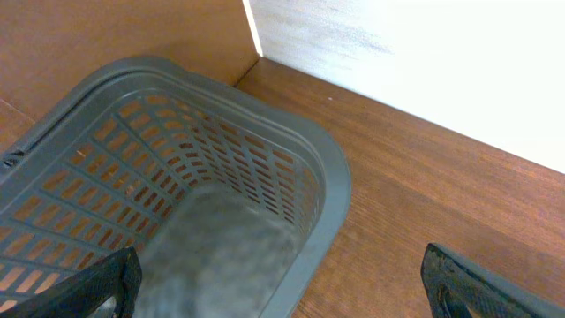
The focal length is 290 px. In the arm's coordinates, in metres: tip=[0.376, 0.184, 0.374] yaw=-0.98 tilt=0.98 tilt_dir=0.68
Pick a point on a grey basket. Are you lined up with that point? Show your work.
Grey basket: pixel (154, 133)
Spot straight below the gripper: (301, 290)
Offset right in the image ≈ -0.207 m
Offset up in the image ≈ 0.207 m
Image right, in the arm's axes = (cos(yaw), sin(yaw)) = (cos(-0.98), sin(-0.98)) = (0.557, -0.830)
Image up, in the arm's axes = (-sin(yaw), cos(yaw)) = (0.830, 0.557)
Move = offset right · image right + offset up · image up = -0.207 · (0.557, -0.830) + 0.207 · (0.830, 0.557) = (0.057, 0.287) m
Goal = tip + move = (0.376, 0.184) + (0.057, 0.287) = (0.433, 0.471) m
Distance to move = √(0.057² + 0.287²) = 0.293 m
Lined up (within 0.02 m)? 0.293 ≥ 0.02, so no
